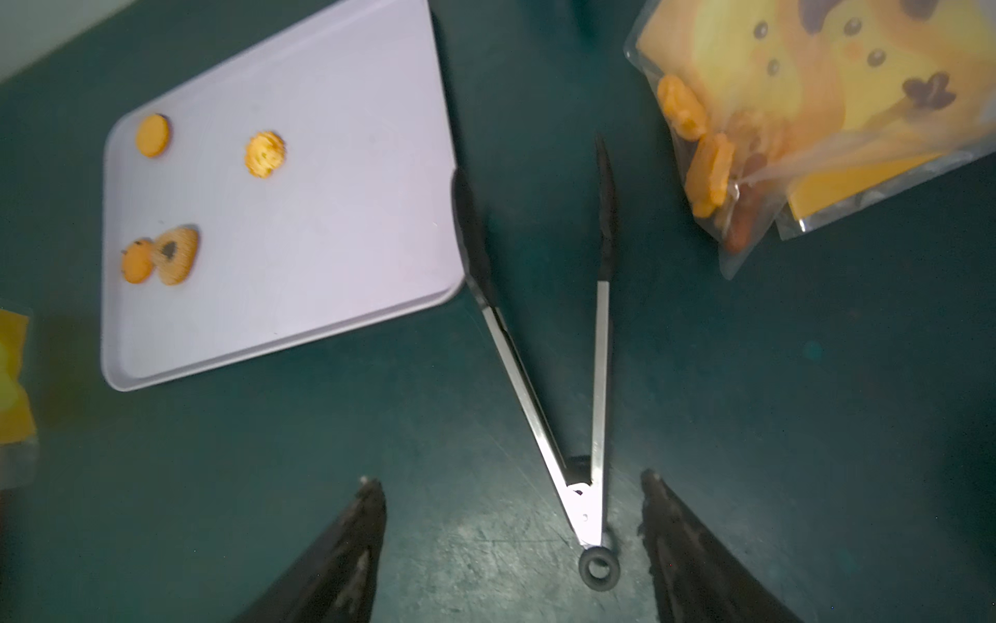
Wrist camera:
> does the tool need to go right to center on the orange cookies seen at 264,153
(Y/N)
N.
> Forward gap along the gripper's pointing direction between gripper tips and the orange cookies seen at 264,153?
294 millimeters.
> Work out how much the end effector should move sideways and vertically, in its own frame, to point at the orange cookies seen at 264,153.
Left: 239 millimeters / up: 58 millimeters.
